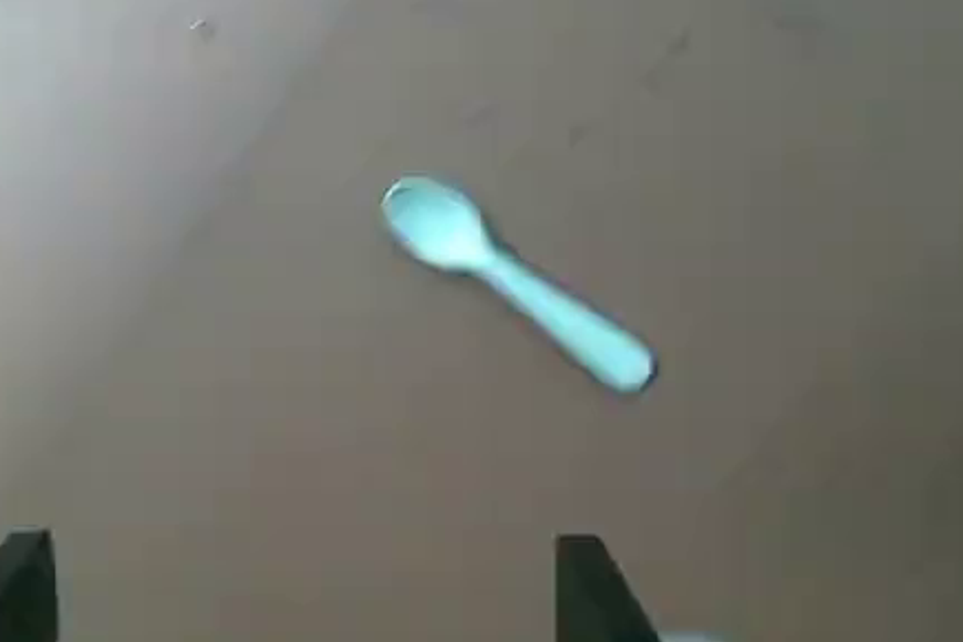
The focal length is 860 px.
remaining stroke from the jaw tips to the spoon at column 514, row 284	26.8 centimeters
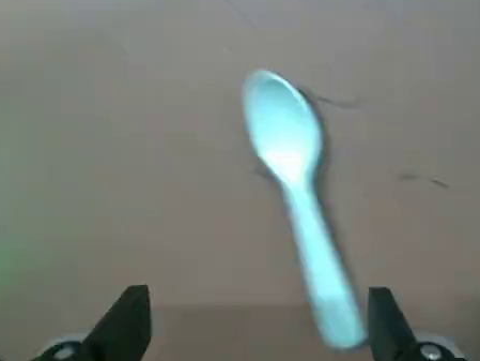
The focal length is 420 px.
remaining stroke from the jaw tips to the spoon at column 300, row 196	6.3 centimeters
